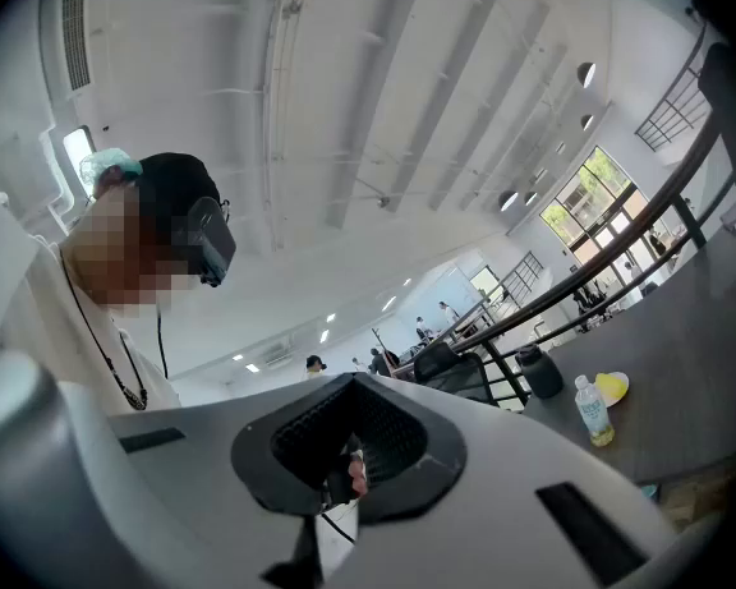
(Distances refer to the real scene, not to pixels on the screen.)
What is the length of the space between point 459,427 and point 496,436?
0.015 meters

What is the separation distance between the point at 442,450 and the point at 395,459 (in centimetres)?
3.5

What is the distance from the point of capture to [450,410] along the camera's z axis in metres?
0.074

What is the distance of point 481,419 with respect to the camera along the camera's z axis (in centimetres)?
6.6

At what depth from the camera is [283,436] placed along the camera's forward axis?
0.203 feet

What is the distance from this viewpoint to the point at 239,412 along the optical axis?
67 mm

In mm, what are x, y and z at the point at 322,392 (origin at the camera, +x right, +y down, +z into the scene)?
(-21, 48, 87)

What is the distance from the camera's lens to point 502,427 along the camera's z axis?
60mm

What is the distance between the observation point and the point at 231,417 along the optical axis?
0.063 meters

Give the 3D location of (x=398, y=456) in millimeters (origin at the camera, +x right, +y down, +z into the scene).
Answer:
(15, 76, 76)

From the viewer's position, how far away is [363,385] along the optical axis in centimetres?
9.6

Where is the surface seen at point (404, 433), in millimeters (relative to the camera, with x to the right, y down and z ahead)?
(16, 60, 74)

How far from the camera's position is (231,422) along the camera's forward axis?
60 millimetres

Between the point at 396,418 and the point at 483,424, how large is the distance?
0.036m

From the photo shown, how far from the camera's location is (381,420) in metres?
0.085
